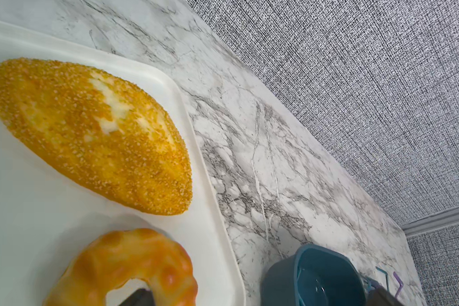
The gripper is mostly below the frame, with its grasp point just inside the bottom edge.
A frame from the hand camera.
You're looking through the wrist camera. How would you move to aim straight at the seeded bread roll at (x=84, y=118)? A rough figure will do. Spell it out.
Left: thirteen centimetres, then up: five centimetres.
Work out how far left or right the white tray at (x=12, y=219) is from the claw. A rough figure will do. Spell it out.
Left: seventeen centimetres.
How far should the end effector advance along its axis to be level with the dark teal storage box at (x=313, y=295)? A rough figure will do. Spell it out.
Fifteen centimetres.
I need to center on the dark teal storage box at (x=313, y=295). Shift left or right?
Right.
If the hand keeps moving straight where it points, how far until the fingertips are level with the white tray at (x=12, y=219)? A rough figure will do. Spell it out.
Six centimetres.
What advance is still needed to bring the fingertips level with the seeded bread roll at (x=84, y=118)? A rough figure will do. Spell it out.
Ten centimetres.
